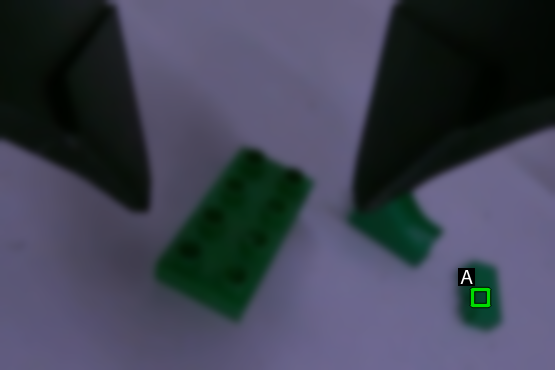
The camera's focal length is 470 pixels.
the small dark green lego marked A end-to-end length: 25 millimetres
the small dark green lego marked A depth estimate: 163 millimetres
